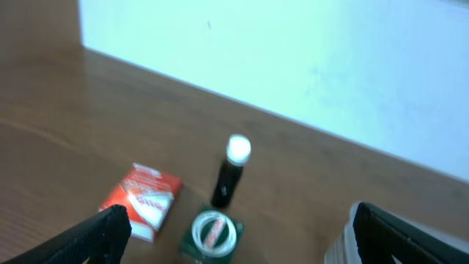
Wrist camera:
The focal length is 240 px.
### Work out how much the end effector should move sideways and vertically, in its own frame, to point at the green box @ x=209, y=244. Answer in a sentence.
Aligning the claw with the green box @ x=209, y=244 in the gripper's frame takes 0.032 m to the left and 0.172 m down.

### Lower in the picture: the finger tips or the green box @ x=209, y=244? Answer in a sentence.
The green box @ x=209, y=244 is lower in the picture.

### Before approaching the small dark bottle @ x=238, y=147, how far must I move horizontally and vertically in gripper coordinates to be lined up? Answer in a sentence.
It's 0.003 m to the right and 0.080 m down in the gripper's frame.

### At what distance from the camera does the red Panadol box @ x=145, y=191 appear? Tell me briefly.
Looks like 0.311 m.

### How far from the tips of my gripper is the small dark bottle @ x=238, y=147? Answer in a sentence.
The small dark bottle @ x=238, y=147 is 0.212 m away.

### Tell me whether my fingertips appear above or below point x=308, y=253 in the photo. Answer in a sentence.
The fingertips appear above point x=308, y=253 in the photo.

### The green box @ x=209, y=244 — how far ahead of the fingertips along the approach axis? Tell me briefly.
Looks like 0.124 m.

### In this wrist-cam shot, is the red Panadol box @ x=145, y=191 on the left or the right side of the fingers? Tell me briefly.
Left, as far as I can tell.

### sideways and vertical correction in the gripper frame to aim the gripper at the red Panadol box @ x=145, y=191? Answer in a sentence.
To line the gripper up with the red Panadol box @ x=145, y=191 in its own frame, it should move 0.119 m to the left and 0.134 m down.

